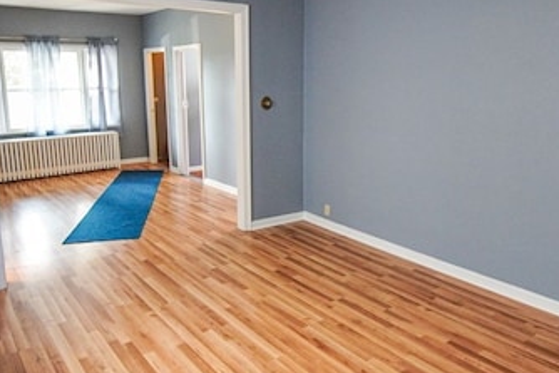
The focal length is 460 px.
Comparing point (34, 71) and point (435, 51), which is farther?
point (34, 71)

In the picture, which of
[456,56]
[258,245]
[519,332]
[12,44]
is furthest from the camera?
[12,44]

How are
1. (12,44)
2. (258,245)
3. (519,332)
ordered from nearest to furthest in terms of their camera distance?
(519,332), (258,245), (12,44)

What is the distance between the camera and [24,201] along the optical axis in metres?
6.19

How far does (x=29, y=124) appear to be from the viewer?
7530 millimetres

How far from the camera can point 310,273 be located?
3846mm

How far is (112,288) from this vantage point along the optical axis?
3620 millimetres

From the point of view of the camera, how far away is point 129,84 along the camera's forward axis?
8.33 meters

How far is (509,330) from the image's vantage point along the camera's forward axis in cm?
292

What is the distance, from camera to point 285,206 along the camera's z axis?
5.12 m

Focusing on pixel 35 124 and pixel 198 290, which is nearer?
pixel 198 290

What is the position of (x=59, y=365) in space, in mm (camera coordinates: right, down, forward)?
(-1214, 991, 2695)

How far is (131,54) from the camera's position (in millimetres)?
8267

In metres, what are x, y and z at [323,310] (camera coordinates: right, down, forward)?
(0.32, 0.86, 3.25)

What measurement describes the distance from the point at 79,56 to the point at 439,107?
6412mm

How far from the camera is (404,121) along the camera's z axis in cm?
393

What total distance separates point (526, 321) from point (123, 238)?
366cm

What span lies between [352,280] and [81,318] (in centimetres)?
197

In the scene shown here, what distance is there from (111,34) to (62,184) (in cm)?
275

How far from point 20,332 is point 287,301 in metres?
1.71

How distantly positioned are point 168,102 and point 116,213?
2.98m

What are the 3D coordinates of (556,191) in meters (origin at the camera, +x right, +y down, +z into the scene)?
(1.87, 0.03, 2.99)

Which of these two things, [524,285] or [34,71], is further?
[34,71]
